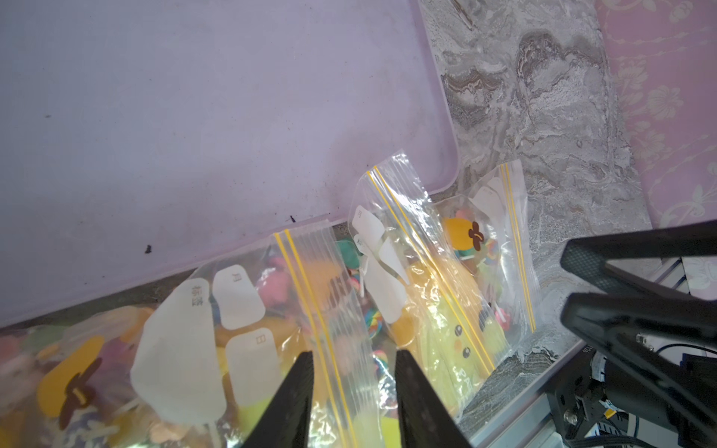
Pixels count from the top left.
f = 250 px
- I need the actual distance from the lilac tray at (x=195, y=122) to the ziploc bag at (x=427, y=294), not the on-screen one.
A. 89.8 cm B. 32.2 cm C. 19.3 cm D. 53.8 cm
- C. 19.3 cm
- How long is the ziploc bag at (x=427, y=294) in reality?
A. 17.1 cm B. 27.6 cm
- A. 17.1 cm
